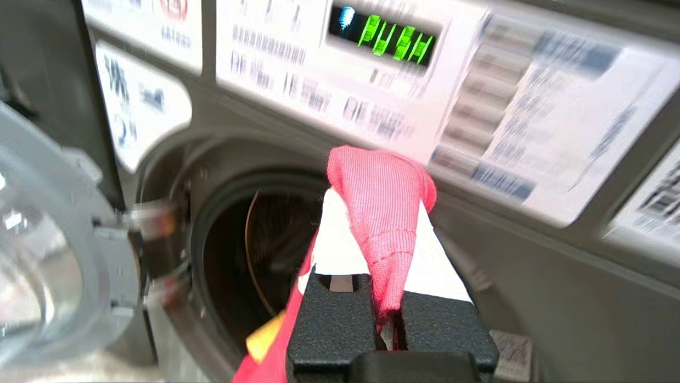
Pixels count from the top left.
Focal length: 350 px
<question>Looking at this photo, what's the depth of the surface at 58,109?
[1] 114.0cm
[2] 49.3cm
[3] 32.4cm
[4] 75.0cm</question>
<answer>[2] 49.3cm</answer>
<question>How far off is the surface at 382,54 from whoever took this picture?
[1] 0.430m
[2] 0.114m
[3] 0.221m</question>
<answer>[3] 0.221m</answer>
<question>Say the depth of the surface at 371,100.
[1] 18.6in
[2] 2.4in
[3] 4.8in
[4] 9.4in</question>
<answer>[4] 9.4in</answer>
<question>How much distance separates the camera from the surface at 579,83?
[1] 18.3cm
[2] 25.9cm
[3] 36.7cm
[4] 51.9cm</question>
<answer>[1] 18.3cm</answer>
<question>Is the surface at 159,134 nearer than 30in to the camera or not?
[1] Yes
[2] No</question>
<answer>[1] Yes</answer>
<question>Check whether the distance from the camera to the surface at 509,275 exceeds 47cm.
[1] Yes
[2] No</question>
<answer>[2] No</answer>
